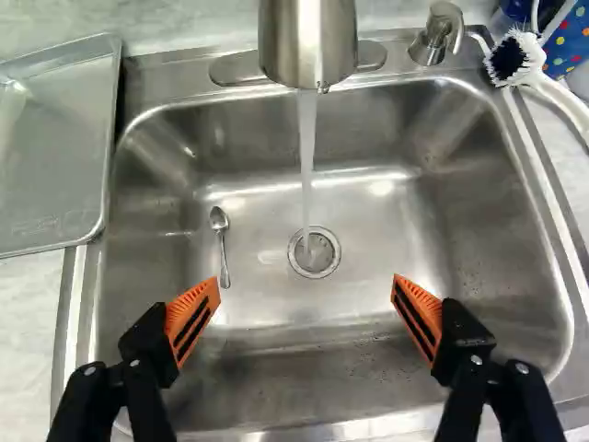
- i need the depth for the surface at (290, 171)
- ~470 mm
- Depth reading at the tap at (306, 41)?
- ~97 mm
- Along the viewing direction, how far away is the sink at (406, 216)?
- ~481 mm
- Is the distance from the camera to the drain at (315, 252) greater than the distance to the brush at (516, 59)?
- yes
- The small spoon at (222, 244) and the sink at (406, 216): distance?
- ~405 mm
- In this picture, how far from the camera is the small spoon at (222, 244)?
- ~474 mm
- Given the surface at (446, 190) and the tray at (55, 152), return the one farther from the camera.
- the surface at (446, 190)
- Which object has the greater depth, the surface at (357, 310) or the surface at (278, 97)?
- the surface at (357, 310)
